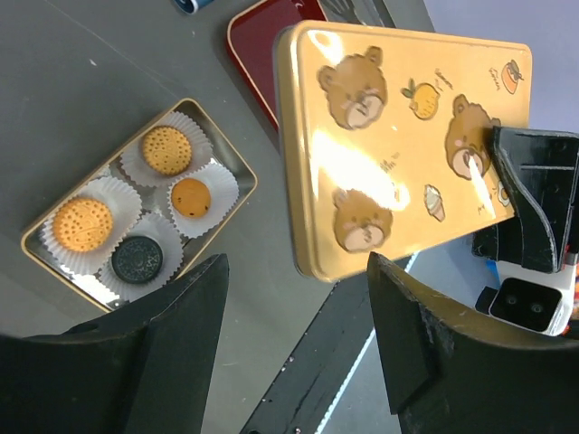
(1) If the robot must leave behind whichever item appears nearer the bottom of the photo, which of the lid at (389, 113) or the white paper cup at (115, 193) does it take?
Solution: The lid.
(2) An arrow drawn on the photo from the white paper cup to the lid points which way horizontally, left or right?
Solution: Right.
(3) Dragging the mouse pointer from the lid to the orange cookie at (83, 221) in this image, which way would it move, left or right?
Solution: Left.
(4) Picture a shutter sliding up over the image from the bottom. Which gets covered first: the orange cookie or the lid?
Solution: The orange cookie.
(5) If a portrait-mode effect kept the foreground crisp and blurred the background, which of the lid or the orange cookie would end up sharper?
Solution: The lid.
(6) If pixel size alone were used to judge real size, would that method overestimate or underestimate the white paper cup relative to the lid?
Solution: Underestimate.
